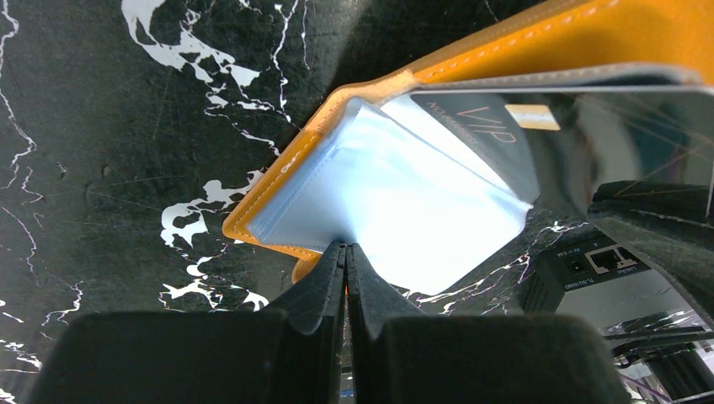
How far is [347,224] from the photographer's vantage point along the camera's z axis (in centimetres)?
13.6

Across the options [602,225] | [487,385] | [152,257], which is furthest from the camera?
[152,257]

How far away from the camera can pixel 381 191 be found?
125 millimetres

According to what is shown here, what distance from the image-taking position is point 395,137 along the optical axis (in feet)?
0.352

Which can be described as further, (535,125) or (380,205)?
(380,205)

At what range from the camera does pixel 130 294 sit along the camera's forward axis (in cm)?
16.4

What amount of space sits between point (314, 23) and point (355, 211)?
0.065 m

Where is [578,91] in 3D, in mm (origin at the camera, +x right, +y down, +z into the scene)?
(48, -24, 76)

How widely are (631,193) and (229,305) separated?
175mm

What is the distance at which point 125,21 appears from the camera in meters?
0.078

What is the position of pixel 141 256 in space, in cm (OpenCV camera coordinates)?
(-8.2, 2.0, 14.3)

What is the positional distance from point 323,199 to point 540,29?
3.03 inches

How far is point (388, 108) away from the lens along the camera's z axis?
101mm

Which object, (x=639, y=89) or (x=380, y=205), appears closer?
(x=639, y=89)

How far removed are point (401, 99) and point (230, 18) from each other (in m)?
0.046

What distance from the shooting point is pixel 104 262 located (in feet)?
0.466

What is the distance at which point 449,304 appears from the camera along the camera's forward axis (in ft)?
0.792

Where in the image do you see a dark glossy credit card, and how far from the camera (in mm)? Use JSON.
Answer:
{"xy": [497, 126], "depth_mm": 95}
